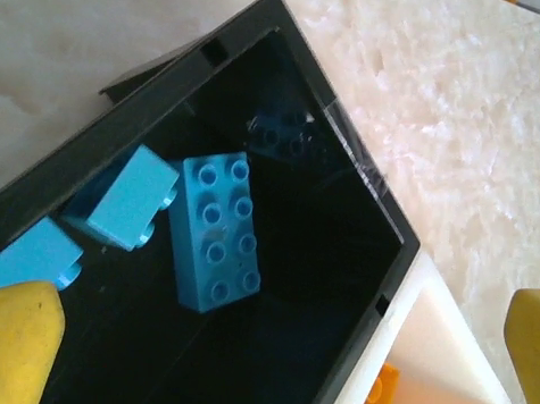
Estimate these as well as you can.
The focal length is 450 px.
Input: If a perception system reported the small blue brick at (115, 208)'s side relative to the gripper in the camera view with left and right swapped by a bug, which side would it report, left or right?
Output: Right
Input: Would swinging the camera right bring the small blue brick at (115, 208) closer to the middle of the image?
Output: No
